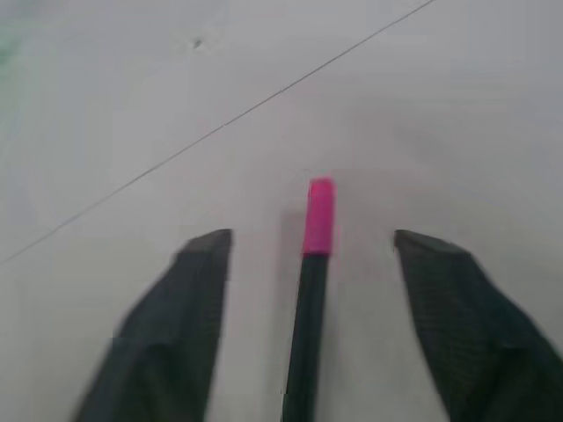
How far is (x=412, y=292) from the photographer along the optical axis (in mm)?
91

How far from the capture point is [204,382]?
7.4cm

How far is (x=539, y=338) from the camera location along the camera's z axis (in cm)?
6.2

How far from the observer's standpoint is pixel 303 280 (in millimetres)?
118

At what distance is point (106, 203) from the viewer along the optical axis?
0.220 m

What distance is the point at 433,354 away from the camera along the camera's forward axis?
79 millimetres

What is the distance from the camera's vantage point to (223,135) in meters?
0.217

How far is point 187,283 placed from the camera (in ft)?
0.224
